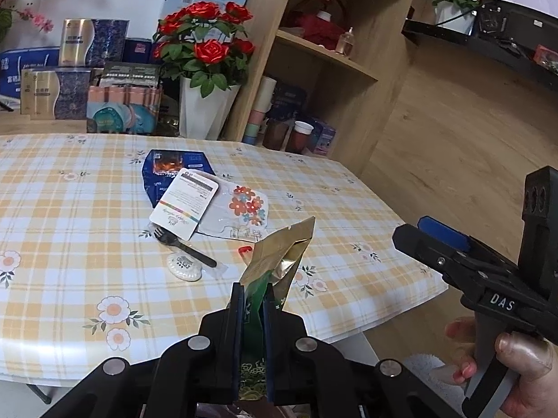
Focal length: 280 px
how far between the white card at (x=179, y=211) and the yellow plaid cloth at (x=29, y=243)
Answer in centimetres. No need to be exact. ~24 centimetres
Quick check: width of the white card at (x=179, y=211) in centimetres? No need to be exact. ~7 centimetres
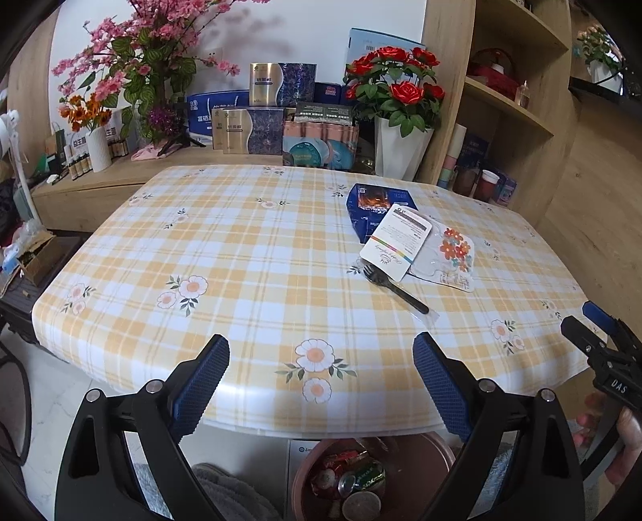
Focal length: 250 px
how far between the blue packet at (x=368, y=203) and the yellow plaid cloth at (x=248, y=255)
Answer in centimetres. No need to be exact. ~25 centimetres
